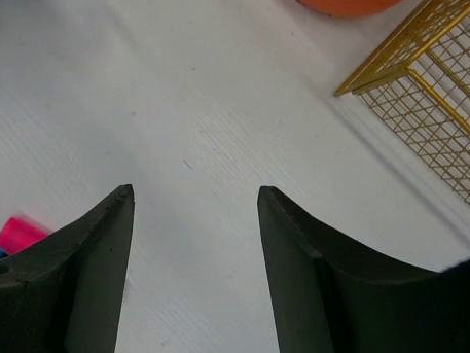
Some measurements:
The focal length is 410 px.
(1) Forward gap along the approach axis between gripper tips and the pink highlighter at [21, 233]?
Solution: 7.1 cm
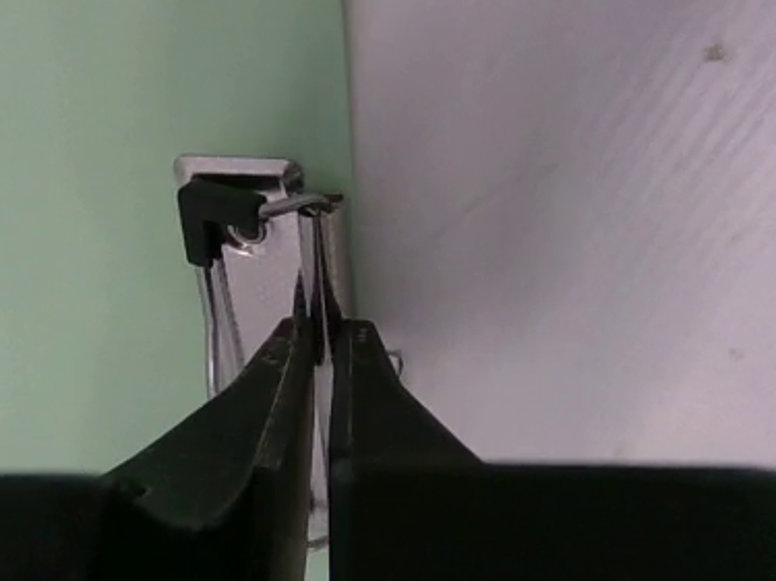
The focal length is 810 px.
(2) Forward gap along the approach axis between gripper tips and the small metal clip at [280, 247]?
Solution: 1.0 cm
